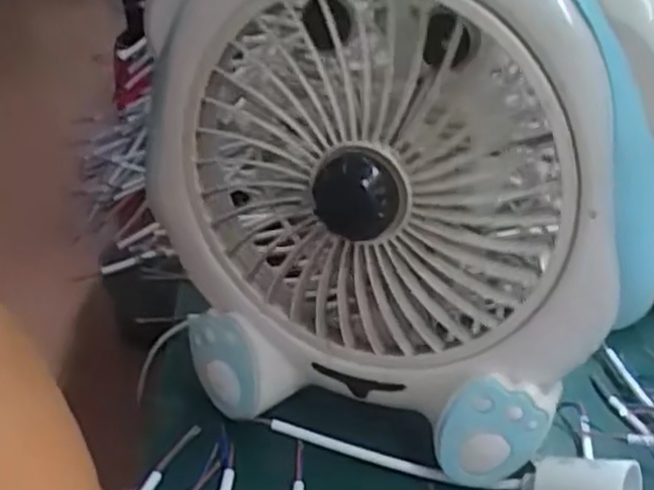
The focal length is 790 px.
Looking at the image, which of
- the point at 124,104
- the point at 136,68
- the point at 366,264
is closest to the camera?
the point at 366,264

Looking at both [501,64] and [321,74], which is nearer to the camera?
[501,64]

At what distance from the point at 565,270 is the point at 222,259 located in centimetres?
17.2

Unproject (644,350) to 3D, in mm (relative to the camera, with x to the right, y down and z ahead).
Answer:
(189, 63, 452)

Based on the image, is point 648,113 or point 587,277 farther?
point 587,277

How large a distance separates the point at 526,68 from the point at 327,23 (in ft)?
0.286

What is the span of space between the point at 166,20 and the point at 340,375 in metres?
0.202

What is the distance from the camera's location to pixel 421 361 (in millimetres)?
380

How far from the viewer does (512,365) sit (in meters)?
0.362

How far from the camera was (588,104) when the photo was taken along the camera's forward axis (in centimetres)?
30.5

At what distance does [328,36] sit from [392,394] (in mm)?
175

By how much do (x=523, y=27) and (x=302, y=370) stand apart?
0.204 meters

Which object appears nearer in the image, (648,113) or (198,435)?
(648,113)

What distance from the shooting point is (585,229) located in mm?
319

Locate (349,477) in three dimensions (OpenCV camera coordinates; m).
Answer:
(0.012, 0.116, 0.393)

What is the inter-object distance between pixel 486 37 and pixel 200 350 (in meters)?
0.222

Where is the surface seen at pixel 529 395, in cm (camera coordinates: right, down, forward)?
(9.4, 7.0, 35.8)

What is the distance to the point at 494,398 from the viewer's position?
35.7 cm

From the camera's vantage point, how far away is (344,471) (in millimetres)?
396

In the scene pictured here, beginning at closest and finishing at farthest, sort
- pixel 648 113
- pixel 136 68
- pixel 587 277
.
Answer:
1. pixel 648 113
2. pixel 587 277
3. pixel 136 68

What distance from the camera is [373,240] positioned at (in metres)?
0.350

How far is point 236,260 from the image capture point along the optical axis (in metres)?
0.420

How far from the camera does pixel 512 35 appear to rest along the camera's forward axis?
31.3 cm
